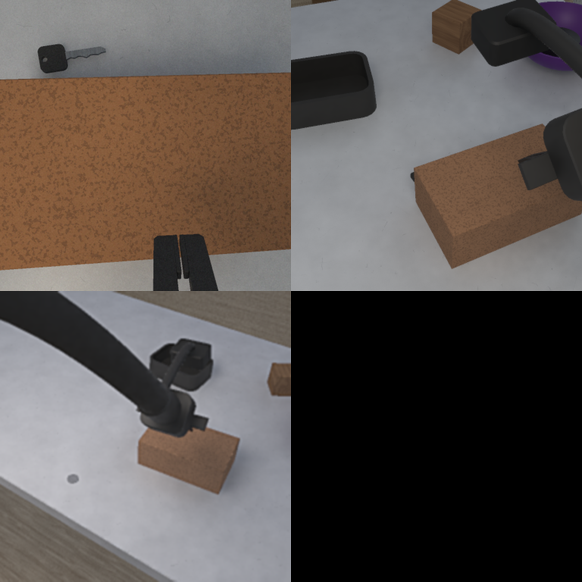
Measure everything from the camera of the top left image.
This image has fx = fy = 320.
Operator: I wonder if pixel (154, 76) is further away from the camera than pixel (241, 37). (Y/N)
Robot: N
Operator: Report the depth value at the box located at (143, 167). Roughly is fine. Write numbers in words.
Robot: one hundred sixty-one millimetres
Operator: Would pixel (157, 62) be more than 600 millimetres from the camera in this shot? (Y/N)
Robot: N
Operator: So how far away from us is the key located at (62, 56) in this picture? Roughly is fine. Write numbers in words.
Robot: two hundred twenty-one millimetres
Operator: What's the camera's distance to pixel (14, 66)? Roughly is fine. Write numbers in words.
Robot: two hundred twenty-two millimetres
